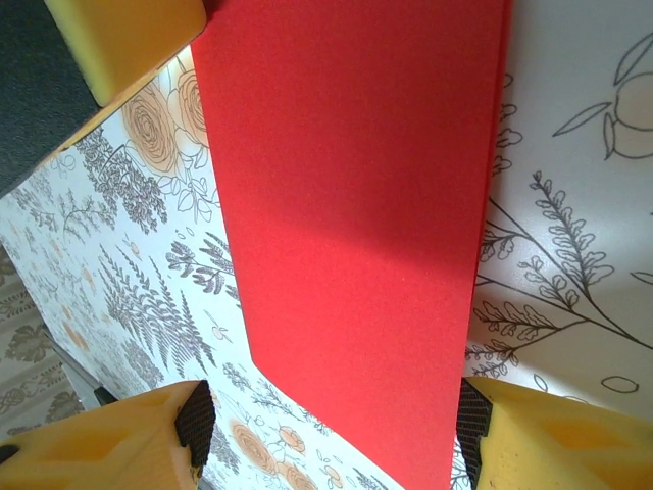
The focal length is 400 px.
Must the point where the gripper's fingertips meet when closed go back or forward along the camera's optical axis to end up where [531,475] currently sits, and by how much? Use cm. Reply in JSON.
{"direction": "back", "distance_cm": 3.1}

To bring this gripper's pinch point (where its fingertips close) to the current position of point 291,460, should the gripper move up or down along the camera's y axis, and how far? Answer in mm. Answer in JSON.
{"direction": "down", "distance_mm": 81}

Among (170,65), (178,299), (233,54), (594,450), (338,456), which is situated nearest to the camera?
(594,450)

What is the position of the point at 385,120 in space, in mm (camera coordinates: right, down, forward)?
(13, -28, 91)

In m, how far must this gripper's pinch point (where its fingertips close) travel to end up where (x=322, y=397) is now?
0.068

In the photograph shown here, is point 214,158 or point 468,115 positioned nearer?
point 468,115

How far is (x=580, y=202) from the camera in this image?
7.4cm

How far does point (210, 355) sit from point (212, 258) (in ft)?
0.252

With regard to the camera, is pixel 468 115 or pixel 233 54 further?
pixel 233 54

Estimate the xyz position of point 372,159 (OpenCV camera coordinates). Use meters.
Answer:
(0.011, -0.021, 0.097)

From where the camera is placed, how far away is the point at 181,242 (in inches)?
7.36

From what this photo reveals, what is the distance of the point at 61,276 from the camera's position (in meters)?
0.382

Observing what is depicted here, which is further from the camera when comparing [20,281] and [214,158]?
[20,281]

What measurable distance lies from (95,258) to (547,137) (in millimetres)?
301

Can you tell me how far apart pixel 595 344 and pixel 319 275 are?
0.245 feet

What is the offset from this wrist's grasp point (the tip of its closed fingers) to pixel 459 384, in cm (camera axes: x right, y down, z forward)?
(3.3, 0.1, 1.2)

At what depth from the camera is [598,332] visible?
8.2cm

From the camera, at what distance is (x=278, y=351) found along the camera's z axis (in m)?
0.166

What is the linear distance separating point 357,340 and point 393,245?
4.0 cm

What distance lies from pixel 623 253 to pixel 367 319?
67 mm

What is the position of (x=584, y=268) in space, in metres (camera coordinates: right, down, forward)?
(0.051, 0.005, 0.079)

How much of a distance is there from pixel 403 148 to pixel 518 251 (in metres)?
0.034

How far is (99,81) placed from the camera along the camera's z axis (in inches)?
3.38

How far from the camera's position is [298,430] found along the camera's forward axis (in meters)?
0.192

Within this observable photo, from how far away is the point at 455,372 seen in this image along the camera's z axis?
0.104m

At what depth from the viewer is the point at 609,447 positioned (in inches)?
2.49

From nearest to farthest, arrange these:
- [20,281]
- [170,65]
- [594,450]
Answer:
[594,450] → [170,65] → [20,281]
